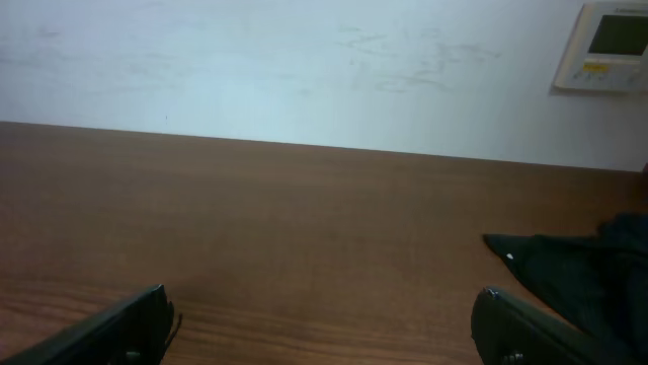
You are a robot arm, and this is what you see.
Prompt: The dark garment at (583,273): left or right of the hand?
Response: Right.

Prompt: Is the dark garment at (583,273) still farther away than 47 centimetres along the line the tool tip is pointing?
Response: No.

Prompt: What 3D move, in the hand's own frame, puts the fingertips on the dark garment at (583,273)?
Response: Right by 27.9 centimetres / down by 16.2 centimetres / forward by 20.5 centimetres.

